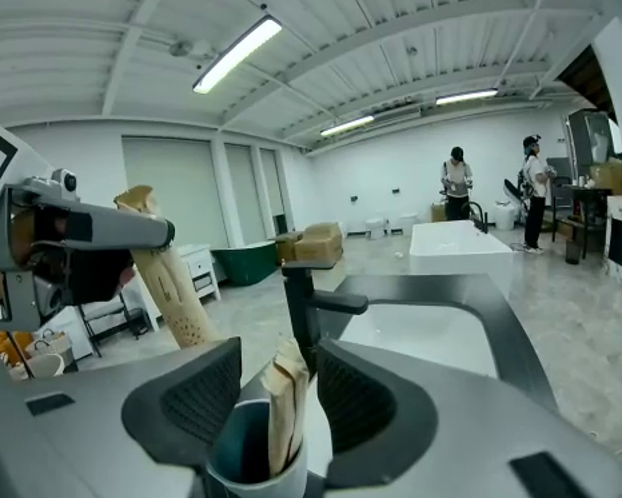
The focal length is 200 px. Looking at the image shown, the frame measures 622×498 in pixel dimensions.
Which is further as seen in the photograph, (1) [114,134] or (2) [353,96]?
(2) [353,96]

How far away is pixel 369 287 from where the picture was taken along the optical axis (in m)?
0.68

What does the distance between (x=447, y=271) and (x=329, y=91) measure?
142.84 inches

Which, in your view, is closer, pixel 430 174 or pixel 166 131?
pixel 166 131

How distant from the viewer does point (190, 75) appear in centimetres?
181.3

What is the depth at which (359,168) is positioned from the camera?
5641 millimetres

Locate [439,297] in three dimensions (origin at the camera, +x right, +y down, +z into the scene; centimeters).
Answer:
(36.8, 13.6, 53.9)

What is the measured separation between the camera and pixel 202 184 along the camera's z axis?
329.9 centimetres

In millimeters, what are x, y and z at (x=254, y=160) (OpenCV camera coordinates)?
(-1270, -2056, 4294)

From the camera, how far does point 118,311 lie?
1632 mm

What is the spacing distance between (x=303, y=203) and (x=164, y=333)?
4590mm

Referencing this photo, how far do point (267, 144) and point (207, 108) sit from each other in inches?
75.58

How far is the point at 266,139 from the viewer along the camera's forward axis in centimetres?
448.9

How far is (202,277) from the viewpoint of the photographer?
2.85m

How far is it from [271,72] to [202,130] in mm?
1690

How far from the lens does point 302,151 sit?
5.57 meters

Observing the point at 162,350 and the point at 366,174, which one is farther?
the point at 366,174
